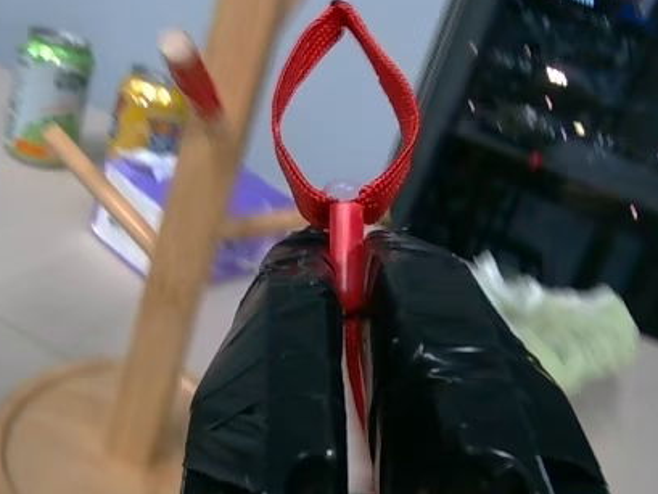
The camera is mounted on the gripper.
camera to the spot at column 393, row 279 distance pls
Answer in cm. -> The depth is 7.7 centimeters.
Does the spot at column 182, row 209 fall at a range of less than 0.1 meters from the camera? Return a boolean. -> False
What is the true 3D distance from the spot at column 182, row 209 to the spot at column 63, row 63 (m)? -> The distance is about 0.333 meters.
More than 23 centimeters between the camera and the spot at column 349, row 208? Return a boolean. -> False
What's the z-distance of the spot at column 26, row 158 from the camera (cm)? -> Depth: 50.0 centimeters.
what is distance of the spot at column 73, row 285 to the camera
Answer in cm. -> Looks like 37.9 centimeters.
